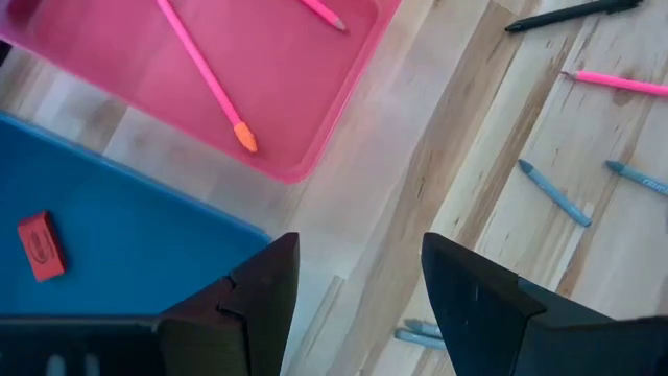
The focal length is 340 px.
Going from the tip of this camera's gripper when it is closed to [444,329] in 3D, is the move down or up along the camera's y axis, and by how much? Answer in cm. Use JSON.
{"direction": "down", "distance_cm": 1.8}

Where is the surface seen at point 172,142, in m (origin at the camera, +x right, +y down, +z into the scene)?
(-0.132, -0.039, 0.271)

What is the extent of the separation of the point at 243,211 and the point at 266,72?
0.380 ft

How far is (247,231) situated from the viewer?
276 mm

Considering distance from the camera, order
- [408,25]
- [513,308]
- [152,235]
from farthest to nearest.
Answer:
[408,25] → [152,235] → [513,308]

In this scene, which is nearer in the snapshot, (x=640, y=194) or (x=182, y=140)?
(x=182, y=140)

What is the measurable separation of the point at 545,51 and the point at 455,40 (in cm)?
8.5

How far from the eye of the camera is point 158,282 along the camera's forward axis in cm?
26.9

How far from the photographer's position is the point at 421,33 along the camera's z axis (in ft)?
0.958

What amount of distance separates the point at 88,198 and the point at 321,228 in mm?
186

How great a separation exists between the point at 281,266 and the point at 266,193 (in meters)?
0.205

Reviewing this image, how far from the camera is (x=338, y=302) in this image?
284 mm

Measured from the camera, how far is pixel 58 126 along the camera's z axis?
263 mm

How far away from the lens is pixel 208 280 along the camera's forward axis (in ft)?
0.897

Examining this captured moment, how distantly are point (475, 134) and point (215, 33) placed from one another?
235 millimetres

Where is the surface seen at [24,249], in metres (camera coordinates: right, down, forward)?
(-0.240, 0.045, 0.258)

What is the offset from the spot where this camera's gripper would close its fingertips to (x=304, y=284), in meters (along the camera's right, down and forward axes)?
(-0.037, 0.059, 0.172)

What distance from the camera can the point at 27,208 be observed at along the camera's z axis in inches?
10.20

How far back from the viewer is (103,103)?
26.6 cm

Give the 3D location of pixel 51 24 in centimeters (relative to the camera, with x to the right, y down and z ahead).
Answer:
(-22.1, -12.9, 26.0)

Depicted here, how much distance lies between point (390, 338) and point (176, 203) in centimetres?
21.1

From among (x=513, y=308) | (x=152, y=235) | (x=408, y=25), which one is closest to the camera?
(x=513, y=308)

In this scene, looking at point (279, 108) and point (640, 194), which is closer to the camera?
point (279, 108)

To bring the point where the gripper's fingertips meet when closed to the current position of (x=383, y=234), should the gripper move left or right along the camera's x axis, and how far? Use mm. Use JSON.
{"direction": "right", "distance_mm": 30}

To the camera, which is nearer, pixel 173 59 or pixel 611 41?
pixel 173 59

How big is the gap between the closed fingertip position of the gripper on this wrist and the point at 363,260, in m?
0.182

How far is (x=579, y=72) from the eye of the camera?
304mm
